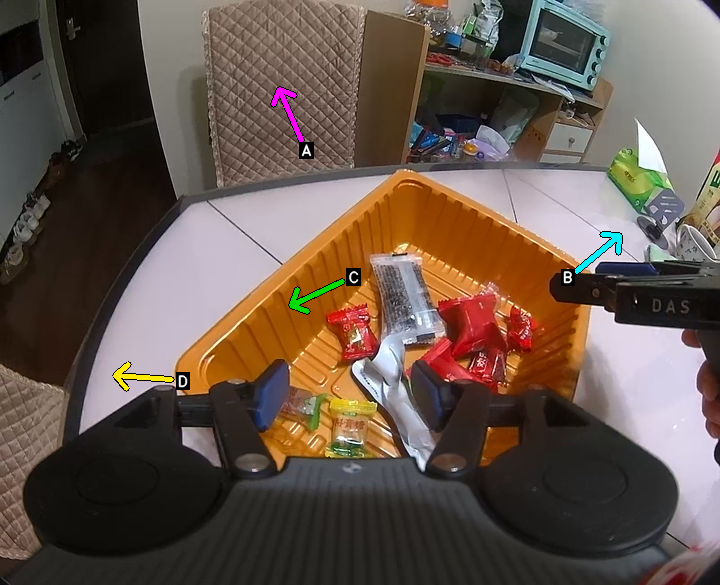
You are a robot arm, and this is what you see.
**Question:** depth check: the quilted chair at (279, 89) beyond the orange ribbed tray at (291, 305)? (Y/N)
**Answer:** Y

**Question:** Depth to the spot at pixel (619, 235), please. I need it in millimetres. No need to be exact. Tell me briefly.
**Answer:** 413 mm.

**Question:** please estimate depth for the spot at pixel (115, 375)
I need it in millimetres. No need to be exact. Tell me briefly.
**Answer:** Maybe 223 mm.

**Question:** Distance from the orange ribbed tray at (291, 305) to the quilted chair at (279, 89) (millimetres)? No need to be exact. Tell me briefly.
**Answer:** About 808 mm.

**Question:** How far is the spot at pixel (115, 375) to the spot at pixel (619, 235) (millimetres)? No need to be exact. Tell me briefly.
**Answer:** Straight line: 679 mm.

